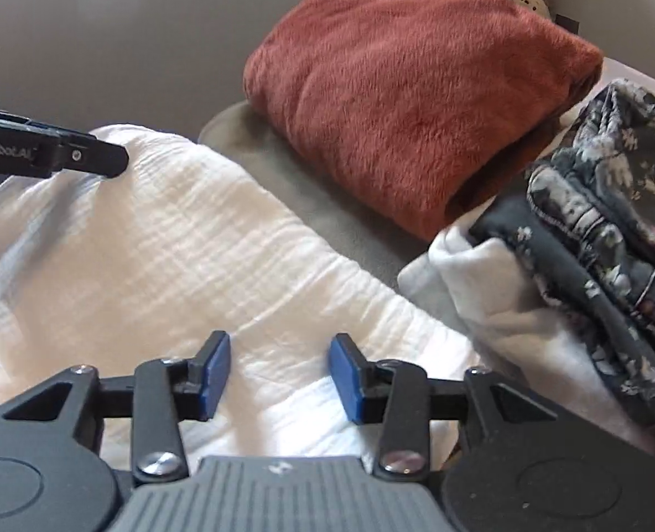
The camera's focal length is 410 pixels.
Estimate depth: the plush rust blanket located at (405,94). Tell me briefly.
=> Maybe 0.203 m.
Estimate depth: the spot at (448,167). Tell me briefly.
=> Maybe 0.188 m.
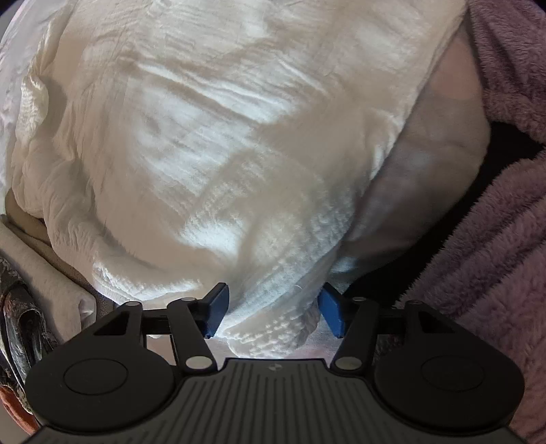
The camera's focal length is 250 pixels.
Estimate depth: the white crinkled garment located at (212,143). Tell me briefly.
=> Maybe 0.140 m.
Estimate depth: the spot at (295,397). Tell me briefly.
=> Maybe 0.049 m.
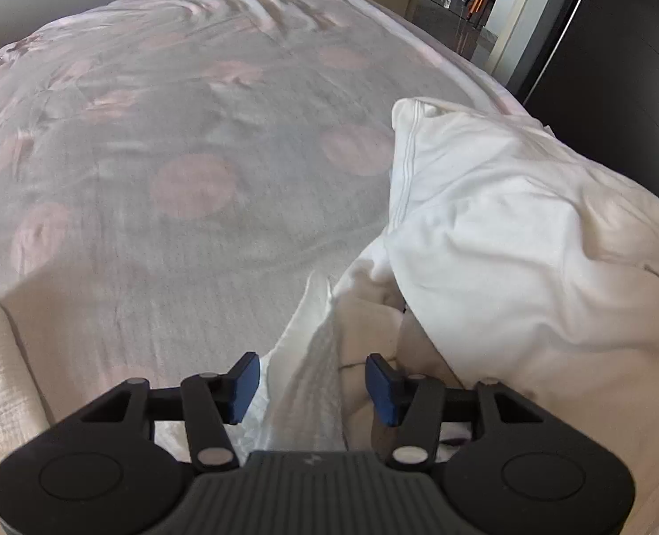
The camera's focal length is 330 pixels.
Estimate depth: the smooth white garment located at (519,232). Tell me briefly.
=> Maybe 0.117 m.
Estimate depth: the spot at (454,15). Tell me briefly.
=> Maybe 2.426 m.
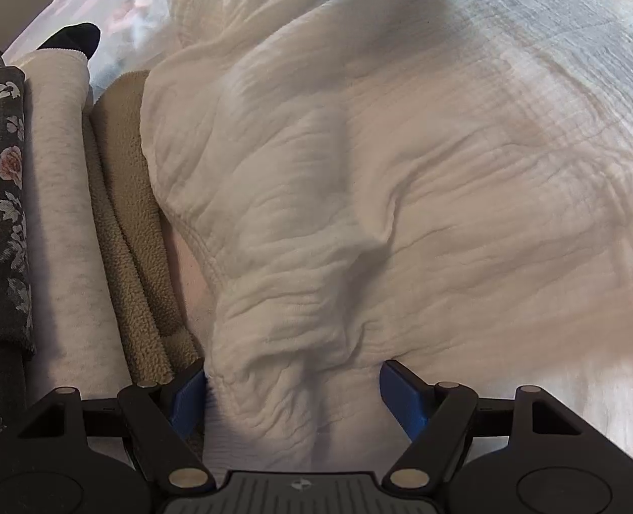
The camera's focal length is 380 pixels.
Estimate depth: the spot at (59,38). Tell me briefly.
=> Maybe 0.201 m.
Estimate depth: the white garment located at (399,184). Tell me briefly.
=> Maybe 0.163 m.
